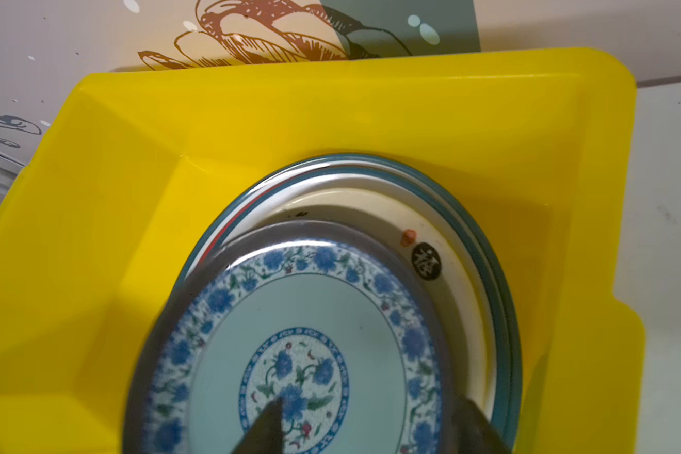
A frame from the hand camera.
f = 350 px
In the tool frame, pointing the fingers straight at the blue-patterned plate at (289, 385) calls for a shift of 38 millimetres left and 58 millimetres down.
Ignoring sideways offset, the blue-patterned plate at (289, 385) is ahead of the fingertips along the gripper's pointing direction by 56 millimetres.
